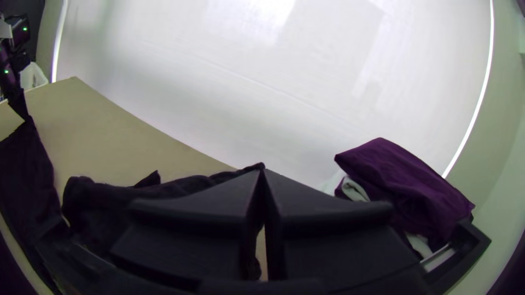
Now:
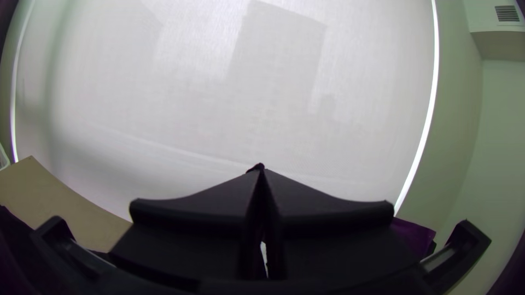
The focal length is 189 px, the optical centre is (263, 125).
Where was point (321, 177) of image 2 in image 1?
[382, 130]
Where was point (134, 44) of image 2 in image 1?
out of view
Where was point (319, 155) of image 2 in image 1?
[385, 108]
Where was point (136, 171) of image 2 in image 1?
[202, 88]
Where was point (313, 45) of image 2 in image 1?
[392, 7]
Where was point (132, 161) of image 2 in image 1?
[200, 77]
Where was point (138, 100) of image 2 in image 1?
[222, 19]
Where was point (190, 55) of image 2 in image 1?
out of view
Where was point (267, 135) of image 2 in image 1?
[344, 74]
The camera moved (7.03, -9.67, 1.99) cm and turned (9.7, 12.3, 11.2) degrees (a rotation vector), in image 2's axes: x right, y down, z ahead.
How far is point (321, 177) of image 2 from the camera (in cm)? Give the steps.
Match in image 1: (382, 130)
Lens distortion: too large to triangulate
Depth ~ 46.3 cm
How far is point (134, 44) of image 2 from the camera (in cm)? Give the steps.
Match in image 1: out of view, so can't triangulate
Depth ~ 34.4 cm
